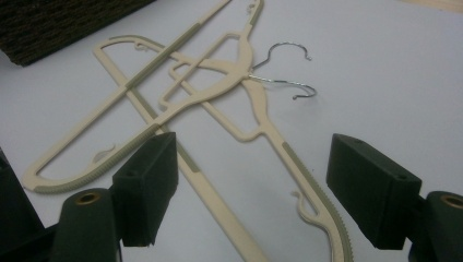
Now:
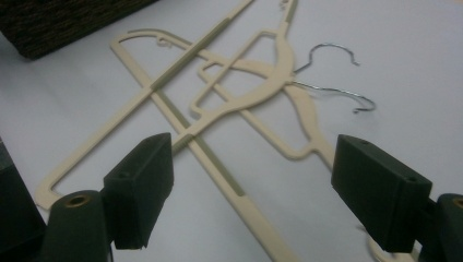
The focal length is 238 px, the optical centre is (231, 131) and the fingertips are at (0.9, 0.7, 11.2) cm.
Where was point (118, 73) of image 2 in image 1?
[99, 75]
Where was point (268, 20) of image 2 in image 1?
[235, 23]
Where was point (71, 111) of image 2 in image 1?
[56, 110]
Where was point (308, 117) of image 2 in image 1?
[260, 105]
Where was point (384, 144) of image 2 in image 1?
[326, 127]
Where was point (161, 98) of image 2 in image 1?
[134, 95]
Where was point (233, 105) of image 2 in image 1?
[195, 98]
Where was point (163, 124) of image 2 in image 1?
[135, 117]
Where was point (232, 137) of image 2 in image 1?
[193, 124]
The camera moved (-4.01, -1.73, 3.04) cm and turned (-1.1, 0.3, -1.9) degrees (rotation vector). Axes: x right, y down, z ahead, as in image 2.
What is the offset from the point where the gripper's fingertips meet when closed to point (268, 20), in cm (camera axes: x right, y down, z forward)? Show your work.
In image 1: (235, 23)
Lens distortion: small
Corrected for the turn = (235, 23) rotated by (1.1, -0.3, 1.9) degrees = (237, 18)
Shift in x = 237 - 268 = -31 px
Pixels from centre = 237 - 231 = 6 px
Depth = (focal length · move right - pixels from centre · move ahead) / shift = (238 · (-4.01) - 6 · 3.04) / (-31) = (-954.38 - 18.24) / (-31) = -972.62 / (-31) = 31.4 cm
Right of the camera = (x - centre x) · depth / focal length = (268 - 231) · 31.4 / 238 = 4.9 cm
Down from the camera = (y - centre y) · depth / focal length = (20 - 131) · 31.4 / 238 = -14.6 cm
Offset = (right, down, depth) - fingertips = (4.9, -14.6, 31.4) - (0.9, 0.7, 11.2) = (4.0, -15.3, 20.2) cm
Between the fingers? no
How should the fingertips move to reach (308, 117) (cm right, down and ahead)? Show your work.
In image 1: (260, 105)
Lens distortion: small
Corrected for the turn = (260, 105) rotated by (1.1, -0.3, 1.9) degrees = (260, 101)
Shift in x = 260 - 308 = -48 px
Pixels from centre = 260 - 231 = 29 px
Depth = (focal length · move right - pixels from centre · move ahead) / shift = (238 · (-4.01) - 29 · 3.04) / (-48) = (-954.38 - 88.16) / (-48) = -1042.54 / (-48) = 21.7 cm
Right of the camera = (x - centre x) · depth / focal length = (308 - 231) · 21.7 / 238 = 7.0 cm
Down from the camera = (y - centre y) · depth / focal length = (117 - 131) · 21.7 / 238 = -1.3 cm
Offset = (right, down, depth) - fingertips = (7.0, -1.3, 21.7) - (0.9, 0.7, 11.2) = (6.1, -2.0, 10.5) cm
Between the fingers? no
